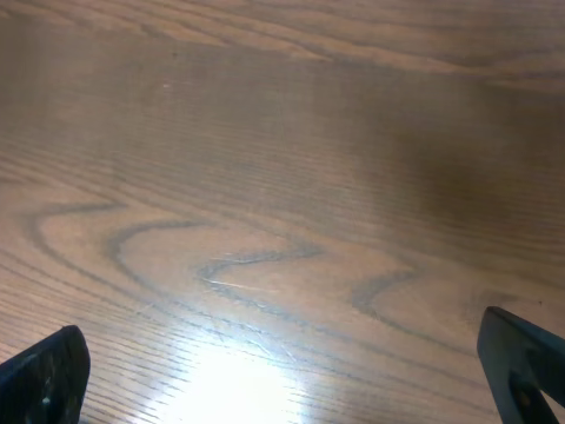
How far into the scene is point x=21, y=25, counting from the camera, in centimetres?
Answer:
approx. 42.3 centimetres
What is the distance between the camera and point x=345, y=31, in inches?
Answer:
approx. 14.5 inches
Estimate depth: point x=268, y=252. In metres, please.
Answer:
approx. 0.340 metres
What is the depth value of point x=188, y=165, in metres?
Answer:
approx. 0.365 metres
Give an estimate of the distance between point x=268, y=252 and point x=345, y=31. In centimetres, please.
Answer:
approx. 22.5 centimetres
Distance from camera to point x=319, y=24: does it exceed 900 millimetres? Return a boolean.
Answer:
false
